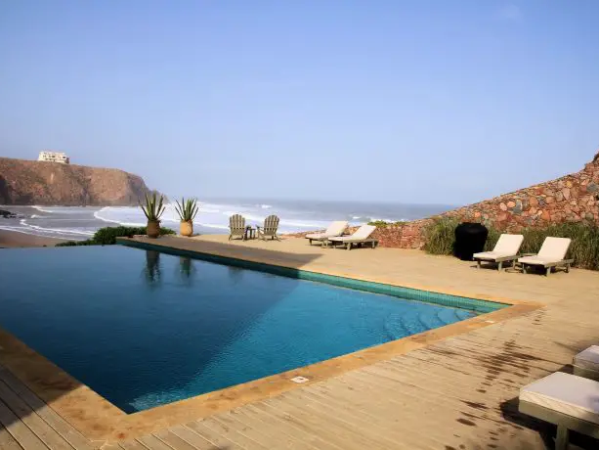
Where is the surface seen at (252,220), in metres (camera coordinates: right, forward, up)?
(-4.01, 41.42, 0.37)

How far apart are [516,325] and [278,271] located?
198 inches

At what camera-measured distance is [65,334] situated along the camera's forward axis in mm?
5545

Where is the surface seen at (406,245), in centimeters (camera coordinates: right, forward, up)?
(290, 1305, -55)

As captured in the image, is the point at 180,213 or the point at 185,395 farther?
the point at 180,213

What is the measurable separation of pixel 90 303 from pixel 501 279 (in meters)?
6.48

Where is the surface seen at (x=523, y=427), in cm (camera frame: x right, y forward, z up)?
(122, 260, -110)

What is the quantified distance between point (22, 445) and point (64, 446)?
0.63 ft

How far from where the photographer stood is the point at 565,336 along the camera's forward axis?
14.7 feet

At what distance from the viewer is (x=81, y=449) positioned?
2.30m

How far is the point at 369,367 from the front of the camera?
3591mm

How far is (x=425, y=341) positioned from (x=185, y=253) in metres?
8.42

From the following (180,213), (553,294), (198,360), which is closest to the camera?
(198,360)

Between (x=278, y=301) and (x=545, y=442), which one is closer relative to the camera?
(x=545, y=442)

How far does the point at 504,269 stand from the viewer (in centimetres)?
918

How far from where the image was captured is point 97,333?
560 cm

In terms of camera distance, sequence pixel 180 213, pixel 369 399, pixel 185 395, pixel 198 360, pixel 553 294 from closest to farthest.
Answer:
pixel 369 399 < pixel 185 395 < pixel 198 360 < pixel 553 294 < pixel 180 213

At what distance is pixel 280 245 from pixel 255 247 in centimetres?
119

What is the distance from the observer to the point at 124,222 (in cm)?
3909

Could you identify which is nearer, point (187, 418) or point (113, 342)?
point (187, 418)

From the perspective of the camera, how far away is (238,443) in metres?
2.37

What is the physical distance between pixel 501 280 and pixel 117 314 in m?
5.94

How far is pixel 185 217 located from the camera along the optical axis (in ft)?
50.1
